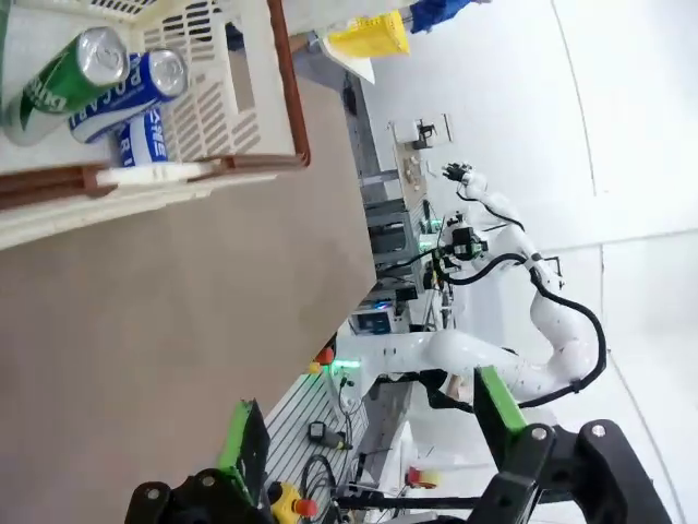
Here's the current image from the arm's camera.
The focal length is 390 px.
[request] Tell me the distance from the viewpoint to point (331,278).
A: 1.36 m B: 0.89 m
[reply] B
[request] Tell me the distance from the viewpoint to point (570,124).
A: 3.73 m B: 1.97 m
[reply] A
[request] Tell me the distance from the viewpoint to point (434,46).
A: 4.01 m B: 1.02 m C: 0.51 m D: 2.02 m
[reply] A
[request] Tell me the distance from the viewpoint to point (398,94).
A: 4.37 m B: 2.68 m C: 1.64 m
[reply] A
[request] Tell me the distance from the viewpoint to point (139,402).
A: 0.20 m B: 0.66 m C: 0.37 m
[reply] C
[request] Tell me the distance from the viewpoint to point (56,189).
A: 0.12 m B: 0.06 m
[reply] A
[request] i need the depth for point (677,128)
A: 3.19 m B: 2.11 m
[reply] A
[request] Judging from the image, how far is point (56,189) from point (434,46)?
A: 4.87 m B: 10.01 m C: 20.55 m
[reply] A
